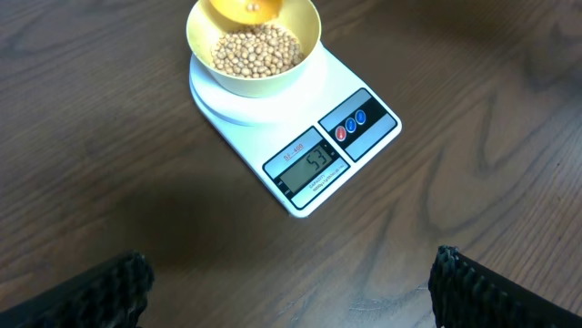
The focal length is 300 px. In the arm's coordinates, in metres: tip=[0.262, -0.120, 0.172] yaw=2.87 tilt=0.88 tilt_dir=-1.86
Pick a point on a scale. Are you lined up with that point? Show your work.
Scale: at (306, 135)
Spot straight below the gripper: (286, 287)
Gap right in the image ≈ 0.016 m
Gap up in the image ≈ 0.136 m
Image right, in the arm's axes = (cos(yaw), sin(yaw)) = (cos(2.87), sin(2.87)) = (-0.963, 0.268)
Image up, in the arm's axes = (-sin(yaw), cos(yaw)) = (-0.268, -0.963)
Move = gap right * image right + gap up * image up = 0.016 * (-0.963, 0.268) + 0.136 * (-0.268, -0.963) = (-0.052, -0.127) m
New position = tip + move = (0.262, -0.120) + (-0.052, -0.127) = (0.210, -0.247) m
Distance to move = sqrt((-0.052)^2 + (-0.127)^2) = 0.137 m
Lined up (within 0.02 m)? 0.137 >= 0.02, so no
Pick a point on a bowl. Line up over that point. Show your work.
Bowl: at (209, 24)
Spot straight below the gripper: (286, 287)
Gap right in the image ≈ -0.078 m
Gap up in the image ≈ 0.227 m
Image right, in the arm's axes = (cos(yaw), sin(yaw)) = (cos(2.87), sin(2.87)) = (-0.963, 0.268)
Image up, in the arm's axes = (-sin(yaw), cos(yaw)) = (-0.268, -0.963)
Move = gap right * image right + gap up * image up = -0.078 * (-0.963, 0.268) + 0.227 * (-0.268, -0.963) = (0.014, -0.240) m
New position = tip + move = (0.262, -0.120) + (0.014, -0.240) = (0.276, -0.360) m
Distance to move = sqrt(0.014^2 + (-0.240)^2) = 0.240 m
Already lined up (within 0.02 m)? 0.240 >= 0.02, so no
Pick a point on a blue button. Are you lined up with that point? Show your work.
Blue button: at (360, 115)
Spot straight below the gripper: (286, 287)
Gap right in the image ≈ 0.072 m
Gap up in the image ≈ 0.161 m
Image right, in the arm's axes = (cos(yaw), sin(yaw)) = (cos(2.87), sin(2.87)) = (-0.963, 0.268)
Image up, in the arm's axes = (-sin(yaw), cos(yaw)) = (-0.268, -0.963)
Move = gap right * image right + gap up * image up = 0.072 * (-0.963, 0.268) + 0.161 * (-0.268, -0.963) = (-0.112, -0.136) m
New position = tip + move = (0.262, -0.120) + (-0.112, -0.136) = (0.150, -0.256) m
Distance to move = sqrt((-0.112)^2 + (-0.136)^2) = 0.176 m
Lined up (within 0.02 m)? 0.176 >= 0.02, so no
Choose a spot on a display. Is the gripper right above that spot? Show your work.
Display: at (314, 162)
Spot straight below the gripper: (286, 287)
Gap right in the image ≈ 0.024 m
Gap up in the image ≈ 0.109 m
Image right, in the arm's axes = (cos(yaw), sin(yaw)) = (cos(2.87), sin(2.87)) = (-0.963, 0.268)
Image up, in the arm's axes = (-sin(yaw), cos(yaw)) = (-0.268, -0.963)
Move = gap right * image right + gap up * image up = 0.024 * (-0.963, 0.268) + 0.109 * (-0.268, -0.963) = (-0.052, -0.099) m
New position = tip + move = (0.262, -0.120) + (-0.052, -0.099) = (0.210, -0.219) m
Distance to move = sqrt((-0.052)^2 + (-0.099)^2) = 0.112 m
Lined up (within 0.02 m)? 0.112 >= 0.02, so no
